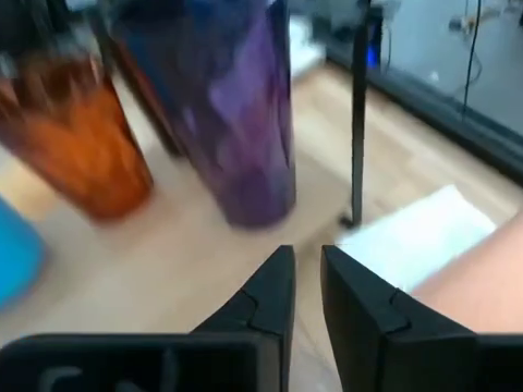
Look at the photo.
So if the white cloth seen at <412, 234> were to go to where the orange tumbler seen at <74, 142> is, what's that move in the camera's left/right, up/down and forward/back?
A: right: 24.9 centimetres, then up: 6.8 centimetres, then back: 6.1 centimetres B: left: 24.9 centimetres, then down: 6.8 centimetres, then back: 6.1 centimetres C: right: 24.9 centimetres, then down: 6.8 centimetres, then back: 6.1 centimetres D: left: 24.9 centimetres, then up: 6.8 centimetres, then back: 6.1 centimetres
Answer: D: left: 24.9 centimetres, then up: 6.8 centimetres, then back: 6.1 centimetres
With fingers that open to 10 centimetres, is the orange tumbler seen at <74, 142> narrow enough for the gripper to close around it?
A: Yes B: No
Answer: A: Yes
With the white cloth seen at <412, 234> as the destination, does the purple tumbler seen at <238, 109> travel closer to the camera or farther from the camera?
A: farther B: closer
Answer: A: farther
With the purple tumbler seen at <238, 109> as the fixed target, is the white cloth seen at <412, 234> moved down or up in the image?
A: down B: up
Answer: B: up
